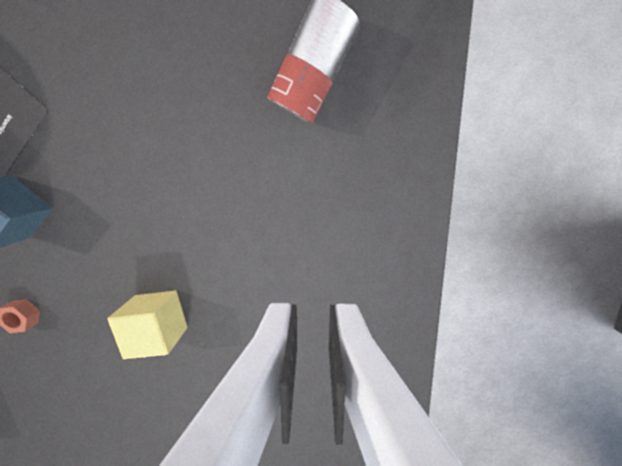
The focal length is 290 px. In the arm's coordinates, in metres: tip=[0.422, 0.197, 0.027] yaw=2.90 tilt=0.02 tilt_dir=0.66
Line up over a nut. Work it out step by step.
Nut: pixel (23, 312)
Where the gripper would land: (315, 251)
Error right in the picture ≈ -0.197 m
Error up in the picture ≈ -0.043 m
Picture right, in the arm's axes = (cos(yaw), sin(yaw)) = (cos(2.90), sin(2.90)) = (-0.971, 0.239)
Picture up, in the arm's axes = (-sin(yaw), cos(yaw)) = (-0.239, -0.971)
Move = error right * picture right + error up * picture up = -0.197 * (-0.971, 0.239) + (-0.043) * (-0.239, -0.971) = (0.202, -0.005) m
Target = tip + move = (0.422, 0.197) + (0.202, -0.005) = (0.624, 0.192) m
Distance to move = sqrt(0.202^2 + (-0.005)^2) = 0.202 m
Lined up before moving (within 0.02 m)? 0.202 >= 0.02, so no
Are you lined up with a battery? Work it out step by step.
Battery: pixel (315, 57)
Where the gripper would land: (315, 251)
Error right in the picture ≈ 0.000 m
Error up in the picture ≈ 0.105 m
Picture right, in the arm's axes = (cos(yaw), sin(yaw)) = (cos(2.90), sin(2.90)) = (-0.971, 0.239)
Picture up, in the arm's axes = (-sin(yaw), cos(yaw)) = (-0.239, -0.971)
Move = error right * picture right + error up * picture up = 0.000 * (-0.971, 0.239) + 0.105 * (-0.239, -0.971) = (-0.025, -0.102) m
Target = tip + move = (0.422, 0.197) + (-0.025, -0.102) = (0.397, 0.095) m
Distance to move = sqrt((-0.025)^2 + (-0.102)^2) = 0.105 m
Lined up (within 0.02 m)? 0.105 >= 0.02, so no
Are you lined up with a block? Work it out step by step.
Block: pixel (148, 324)
Where the gripper would land: (315, 251)
Error right in the picture ≈ -0.099 m
Error up in the picture ≈ -0.037 m
Picture right, in the arm's axes = (cos(yaw), sin(yaw)) = (cos(2.90), sin(2.90)) = (-0.971, 0.239)
Picture up, in the arm's axes = (-sin(yaw), cos(yaw)) = (-0.239, -0.971)
Move = error right * picture right + error up * picture up = -0.099 * (-0.971, 0.239) + (-0.037) * (-0.239, -0.971) = (0.105, 0.012) m
Target = tip + move = (0.422, 0.197) + (0.105, 0.012) = (0.527, 0.209) m
Distance to move = sqrt(0.105^2 + 0.012^2) = 0.106 m
Lined up (within 0.02 m)? 0.106 >= 0.02, so no
